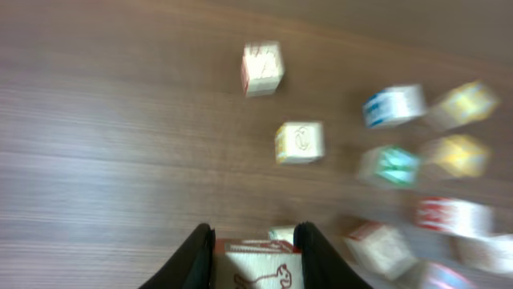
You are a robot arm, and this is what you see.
<question>Find the depth of the wooden cube near (262, 71). Report lengths in cm. Reply in plain English.</question>
<answer>Along the camera's viewing axis, the wooden cube near (262, 71) is 24.6 cm out.</answer>
<question>Measured side to side, is the blue-marked cube near (396, 105) larger than 9.8 cm?</question>
<answer>no</answer>
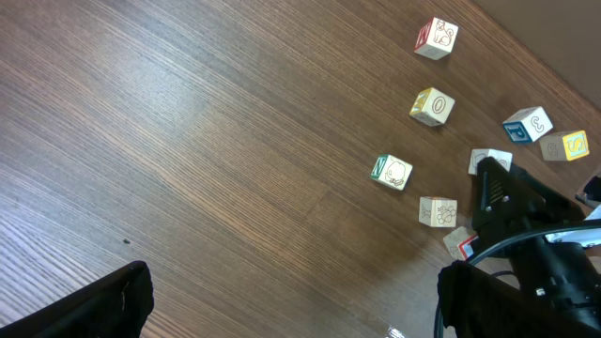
<question>Find the depth of the pale block near (437, 37). Report lengths in cm. Reply in plain English.</question>
<answer>Along the camera's viewing axis, the pale block near (437, 37) is 32.9 cm out.</answer>
<question>Measured side to side, is the wooden cube near (391, 172) larger than 4.9 cm?</question>
<answer>no</answer>
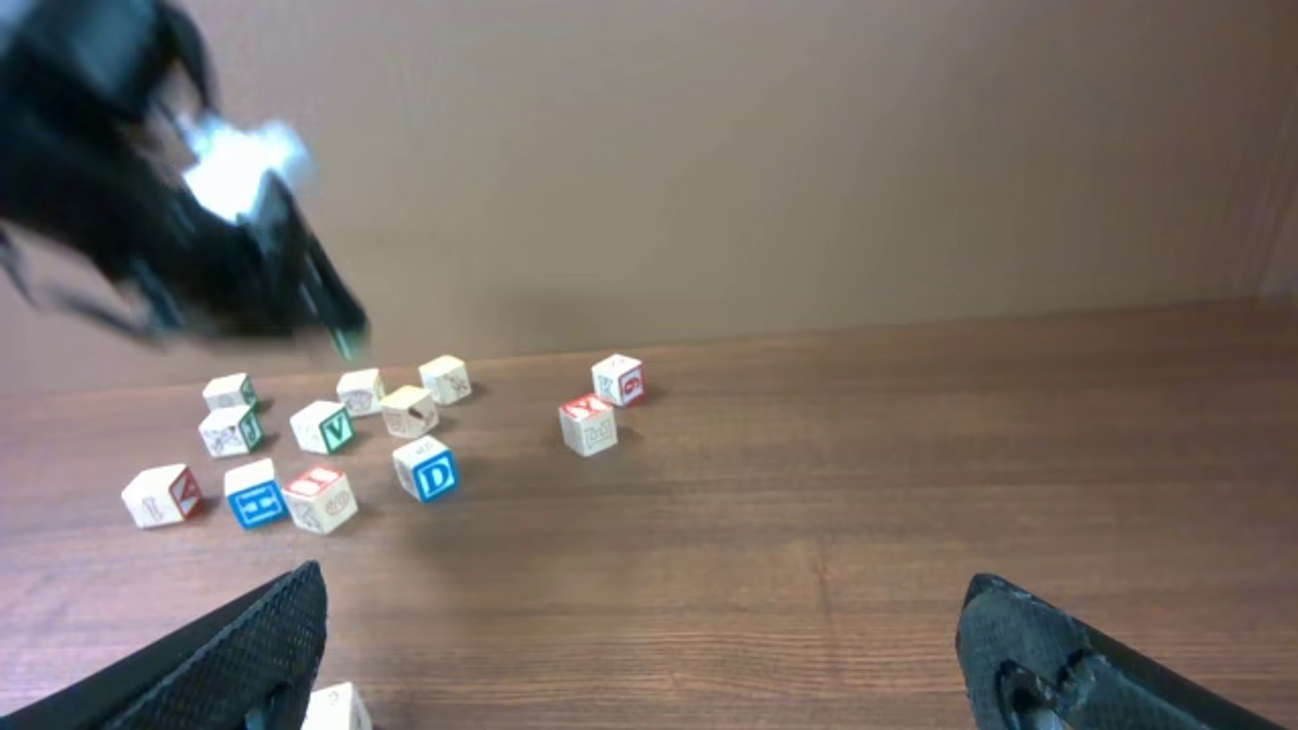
<question>Find the depth of the wooden cube near (159, 495). Report lengths in cm. Reply in plain English.</question>
<answer>Along the camera's viewing axis, the wooden cube near (159, 495) is 44.0 cm out.</answer>
